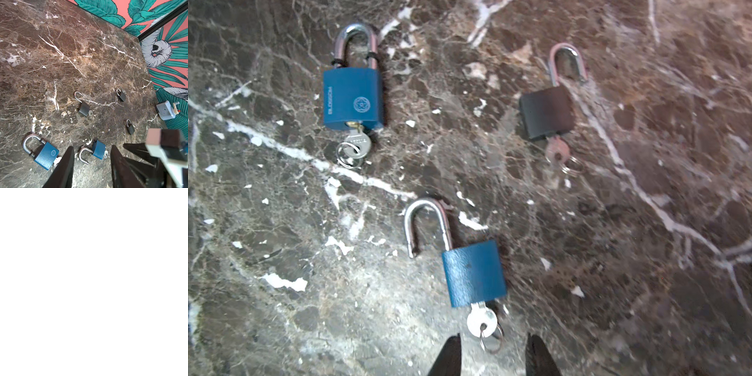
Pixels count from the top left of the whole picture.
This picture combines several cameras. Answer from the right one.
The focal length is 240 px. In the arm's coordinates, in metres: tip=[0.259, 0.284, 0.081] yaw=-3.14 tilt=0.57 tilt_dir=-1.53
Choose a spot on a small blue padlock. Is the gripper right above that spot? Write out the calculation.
Small blue padlock: at (472, 273)
Where the gripper would land: (491, 306)
Gap right in the picture ≈ -0.011 m
Gap up in the picture ≈ 0.021 m
Picture right, in the arm's axes = (cos(yaw), sin(yaw)) = (cos(-3.14), sin(-3.14)) = (-1.000, -0.002)
Picture up, in the arm's axes = (-sin(yaw), cos(yaw)) = (0.002, -1.000)
Move = gap right × picture right + gap up × picture up = -0.011 × (-1.000, -0.002) + 0.021 × (0.002, -1.000) = (0.011, -0.021) m
Goal = tip + move = (0.259, 0.284) + (0.011, -0.021) = (0.270, 0.263) m
Distance to move = √(0.011² + (-0.021)²) = 0.024 m
Lined up (within 0.02 m)? 0.024 ≥ 0.02, so no
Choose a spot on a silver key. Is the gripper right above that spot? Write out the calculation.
Silver key: at (481, 321)
Where the gripper would land: (491, 306)
Gap right in the picture ≈ -0.006 m
Gap up in the picture ≈ -0.009 m
Picture right, in the arm's axes = (cos(yaw), sin(yaw)) = (cos(-3.14), sin(-3.14)) = (-1.000, -0.002)
Picture up, in the arm's axes = (-sin(yaw), cos(yaw)) = (0.002, -1.000)
Move = gap right × picture right + gap up × picture up = -0.006 × (-1.000, -0.002) + (-0.009) × (0.002, -1.000) = (0.006, 0.009) m
Goal = tip + move = (0.259, 0.284) + (0.006, 0.009) = (0.265, 0.293) m
Distance to move = √(0.006² + 0.009²) = 0.011 m
Lined up (within 0.02 m)? 0.011 < 0.02, so yes
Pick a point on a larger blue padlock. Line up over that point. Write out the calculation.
Larger blue padlock: at (352, 96)
Where the gripper would land: (491, 306)
Gap right in the picture ≈ -0.092 m
Gap up in the picture ≈ 0.129 m
Picture right, in the arm's axes = (cos(yaw), sin(yaw)) = (cos(-3.14), sin(-3.14)) = (-1.000, -0.002)
Picture up, in the arm's axes = (-sin(yaw), cos(yaw)) = (0.002, -1.000)
Move = gap right × picture right + gap up × picture up = -0.092 × (-1.000, -0.002) + 0.129 × (0.002, -1.000) = (0.092, -0.129) m
Goal = tip + move = (0.259, 0.284) + (0.092, -0.129) = (0.351, 0.155) m
Distance to move = √(0.092² + (-0.129)²) = 0.158 m
Already lined up (within 0.02 m)? 0.158 ≥ 0.02, so no
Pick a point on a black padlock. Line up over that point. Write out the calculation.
Black padlock: at (547, 113)
Where the gripper would land: (491, 306)
Gap right in the picture ≈ 0.038 m
Gap up in the picture ≈ 0.118 m
Picture right, in the arm's axes = (cos(yaw), sin(yaw)) = (cos(-3.14), sin(-3.14)) = (-1.000, -0.002)
Picture up, in the arm's axes = (-sin(yaw), cos(yaw)) = (0.002, -1.000)
Move = gap right × picture right + gap up × picture up = 0.038 × (-1.000, -0.002) + 0.118 × (0.002, -1.000) = (-0.038, -0.118) m
Goal = tip + move = (0.259, 0.284) + (-0.038, -0.118) = (0.221, 0.166) m
Distance to move = √((-0.038)² + (-0.118)²) = 0.124 m
Already lined up (within 0.02 m)? 0.124 ≥ 0.02, so no
